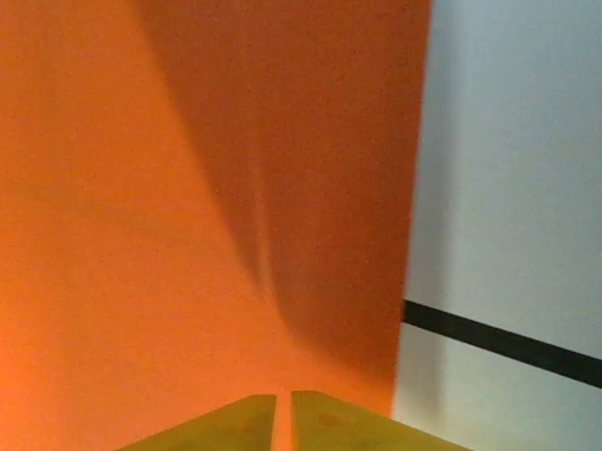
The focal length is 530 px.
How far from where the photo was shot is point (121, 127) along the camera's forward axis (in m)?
0.120

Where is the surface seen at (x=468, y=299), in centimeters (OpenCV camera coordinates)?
(2.5, 1.1, 7.9)

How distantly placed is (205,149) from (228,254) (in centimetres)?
2.2

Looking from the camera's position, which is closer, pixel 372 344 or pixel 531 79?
pixel 531 79

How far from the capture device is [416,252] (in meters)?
0.083

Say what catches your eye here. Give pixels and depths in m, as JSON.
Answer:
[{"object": "orange paper", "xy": [138, 167], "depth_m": 0.119}]

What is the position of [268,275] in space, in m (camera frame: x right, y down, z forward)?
(-0.006, 0.010, 0.102)

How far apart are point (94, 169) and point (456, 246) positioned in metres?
0.092

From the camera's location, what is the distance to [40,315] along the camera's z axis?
161 millimetres

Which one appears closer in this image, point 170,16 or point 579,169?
point 579,169

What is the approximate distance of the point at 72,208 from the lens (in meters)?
0.140

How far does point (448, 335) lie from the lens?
0.082 metres

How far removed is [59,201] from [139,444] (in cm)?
9.3

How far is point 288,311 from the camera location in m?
0.101

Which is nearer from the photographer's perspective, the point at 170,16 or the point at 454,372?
the point at 454,372

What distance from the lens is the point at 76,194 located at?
5.42 inches

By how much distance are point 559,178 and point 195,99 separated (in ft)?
0.220

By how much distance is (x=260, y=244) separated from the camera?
0.334 ft
